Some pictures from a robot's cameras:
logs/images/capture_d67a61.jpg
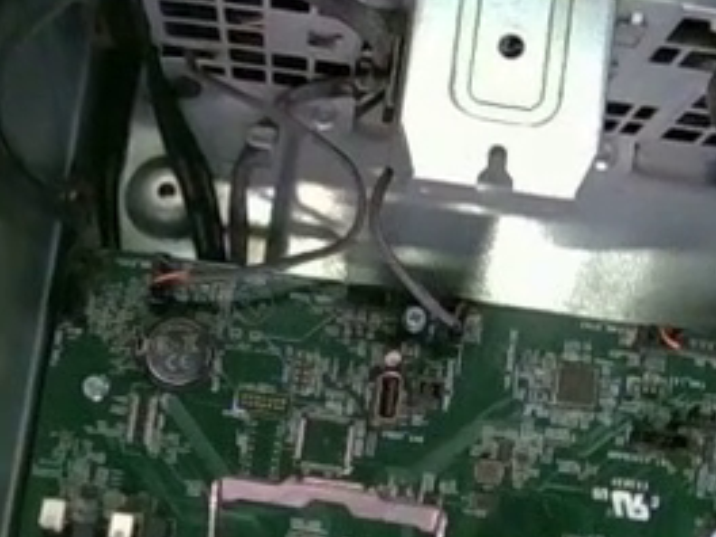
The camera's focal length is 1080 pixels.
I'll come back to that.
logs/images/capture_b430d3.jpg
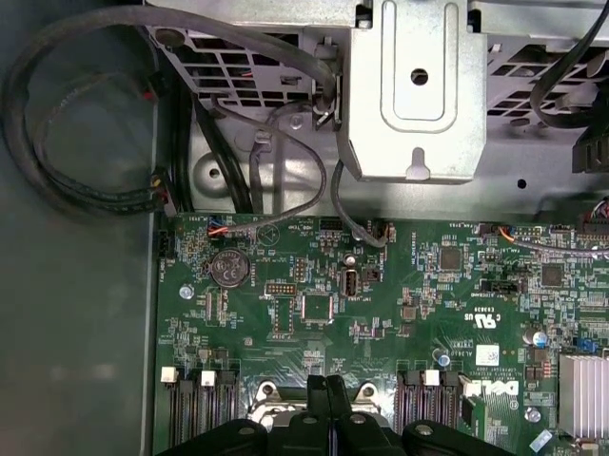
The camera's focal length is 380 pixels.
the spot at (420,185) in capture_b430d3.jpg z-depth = 224 millimetres
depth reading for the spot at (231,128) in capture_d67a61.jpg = 365 millimetres
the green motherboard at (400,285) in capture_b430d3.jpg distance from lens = 210 millimetres
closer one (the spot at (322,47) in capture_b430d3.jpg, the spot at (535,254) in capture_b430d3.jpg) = the spot at (322,47) in capture_b430d3.jpg
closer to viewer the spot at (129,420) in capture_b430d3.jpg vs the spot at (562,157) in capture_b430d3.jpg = the spot at (129,420) in capture_b430d3.jpg
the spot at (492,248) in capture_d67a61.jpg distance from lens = 358 millimetres
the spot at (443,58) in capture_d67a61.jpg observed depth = 268 millimetres
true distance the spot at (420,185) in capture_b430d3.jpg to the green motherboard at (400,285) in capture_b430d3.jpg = 61 millimetres
